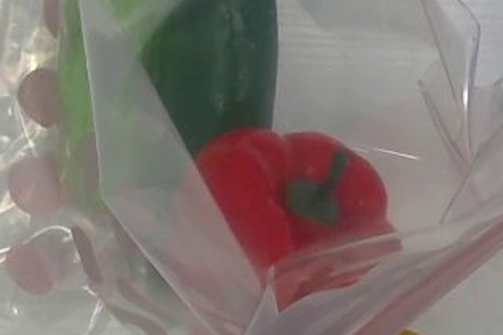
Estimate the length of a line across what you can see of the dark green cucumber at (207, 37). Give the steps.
True size ≈ 6.0 cm
Edges: (149, 37), (277, 37)
Size in pixels = 277 − 149 = 128 px
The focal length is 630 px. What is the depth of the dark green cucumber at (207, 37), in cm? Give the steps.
Distance from the camera = focal length × true size ÷ size in pixels = 630 × 6.0 ÷ 128 = 29.5 cm
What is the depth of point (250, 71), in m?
0.289
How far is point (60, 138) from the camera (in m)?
0.286
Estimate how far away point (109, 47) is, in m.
0.273
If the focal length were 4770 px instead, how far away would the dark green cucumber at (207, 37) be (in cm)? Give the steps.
Distance from the camera = focal length × true size ÷ size in pixels = 4770 × 6.0 ÷ 128 = 223.6 cm
